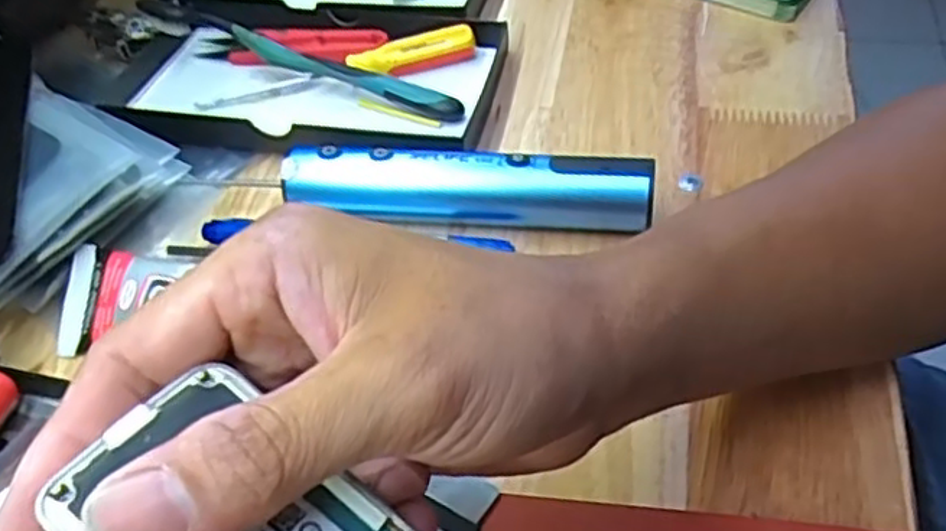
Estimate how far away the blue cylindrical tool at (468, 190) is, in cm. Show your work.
Edge pixels: (280, 180), (653, 197)
Real size parallel to the image plane ≈ 15.5 cm
Size in pixels = √((653 - 280)² + (197 - 180)²) = 373 px
Focal length ≈ 840 px
Depth = focal length × real size / size in pixels = 840 × 15.5 / 373 = 34.9 cm
